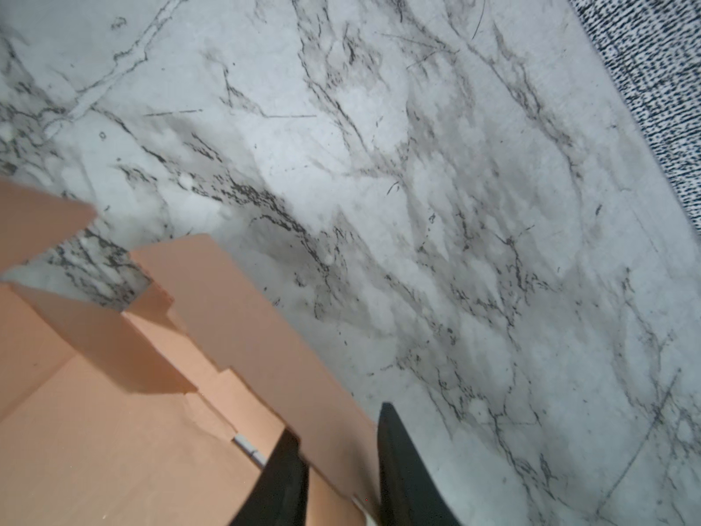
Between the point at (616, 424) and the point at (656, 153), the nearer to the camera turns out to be the point at (616, 424).
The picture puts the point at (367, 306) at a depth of 13.8 cm.
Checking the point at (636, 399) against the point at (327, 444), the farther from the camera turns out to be the point at (636, 399).
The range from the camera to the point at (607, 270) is 18.4 cm.
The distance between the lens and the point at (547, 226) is 17.2 cm.
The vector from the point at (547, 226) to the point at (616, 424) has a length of 11.6 cm.
